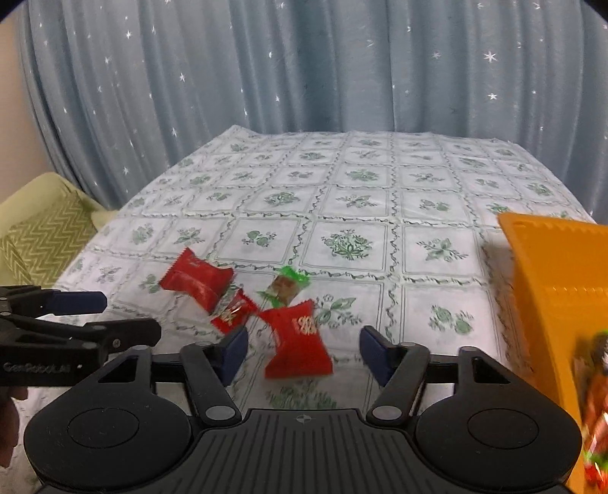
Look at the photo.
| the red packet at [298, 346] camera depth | 19 centimeters |
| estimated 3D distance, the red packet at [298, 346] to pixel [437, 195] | 28 centimeters |
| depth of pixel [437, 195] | 34 centimeters |
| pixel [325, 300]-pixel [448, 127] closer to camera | Pixel [325, 300] |
